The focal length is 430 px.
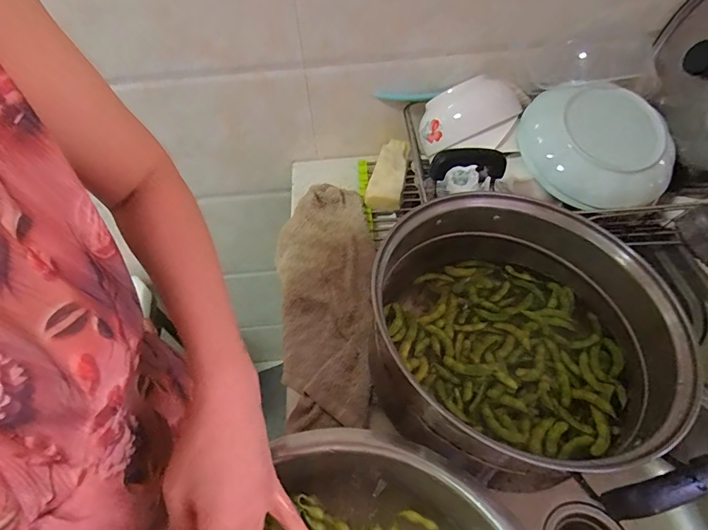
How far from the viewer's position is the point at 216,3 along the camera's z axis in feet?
1.832

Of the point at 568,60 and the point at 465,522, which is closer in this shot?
the point at 465,522

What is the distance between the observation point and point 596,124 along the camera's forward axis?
514 millimetres

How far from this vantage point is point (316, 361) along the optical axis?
511 millimetres

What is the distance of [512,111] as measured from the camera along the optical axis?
1.882 ft

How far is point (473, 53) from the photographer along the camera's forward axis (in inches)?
24.86

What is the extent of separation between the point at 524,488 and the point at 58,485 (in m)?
0.373

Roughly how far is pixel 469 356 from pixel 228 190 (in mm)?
514

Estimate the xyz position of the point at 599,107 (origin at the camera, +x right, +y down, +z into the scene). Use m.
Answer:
(0.296, -0.190, 0.517)

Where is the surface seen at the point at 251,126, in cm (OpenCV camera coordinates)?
(-16.5, -22.3, 69.2)

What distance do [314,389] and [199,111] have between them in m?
0.468

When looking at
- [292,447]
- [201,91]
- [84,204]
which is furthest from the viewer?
[201,91]

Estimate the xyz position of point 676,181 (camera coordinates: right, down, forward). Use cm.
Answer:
(42.1, -10.9, 56.1)

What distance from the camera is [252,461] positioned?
0.305 meters

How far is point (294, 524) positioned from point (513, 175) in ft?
1.554

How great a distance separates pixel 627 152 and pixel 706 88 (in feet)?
0.534

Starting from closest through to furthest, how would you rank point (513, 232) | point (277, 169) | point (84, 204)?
1. point (84, 204)
2. point (513, 232)
3. point (277, 169)

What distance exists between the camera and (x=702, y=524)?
19.83 inches

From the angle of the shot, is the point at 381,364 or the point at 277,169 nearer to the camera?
the point at 381,364

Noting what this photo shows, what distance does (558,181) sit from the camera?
0.539 metres

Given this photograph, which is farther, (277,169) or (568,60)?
(277,169)

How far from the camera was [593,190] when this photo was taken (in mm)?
513

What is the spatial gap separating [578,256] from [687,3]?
19.34 inches
